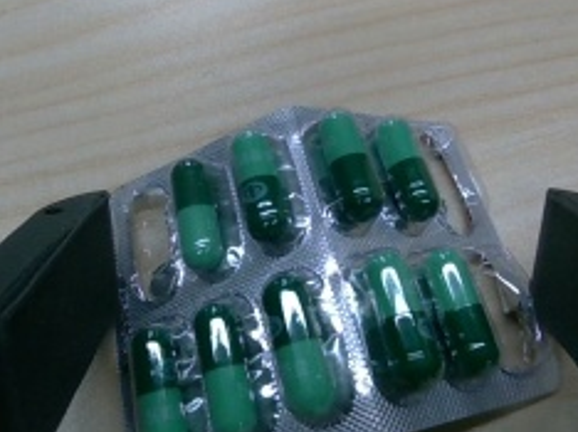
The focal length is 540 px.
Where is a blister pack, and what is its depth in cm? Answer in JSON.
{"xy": [329, 329], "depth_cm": 9.0}
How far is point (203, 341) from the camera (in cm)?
9.1
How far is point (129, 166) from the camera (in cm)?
11.5
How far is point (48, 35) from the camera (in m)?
0.132
